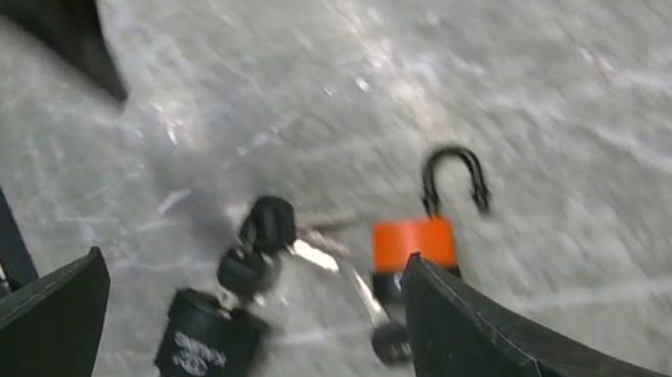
(1) Would moving the gripper 1 inch in its pointing direction leave it still before the black padlock @ [208, 348]?
Solution: yes
(2) Would moving the gripper 1.8 inches in its pointing direction leave it still before the orange padlock @ [428, 237]?
Solution: yes
(3) Would moving the gripper 3 inches in its pointing direction leave it still before the black shackle @ [454, 150]?
Solution: yes
(4) The black shackle @ [454, 150], relative to the gripper: left side or right side?
Solution: Right!
(5) sideways move needed to align with the orange padlock @ [428, 237]? Give it in inches. Round it.
Solution: 3 inches to the right.
(6) The black padlock @ [208, 348] right of the gripper?
Solution: no
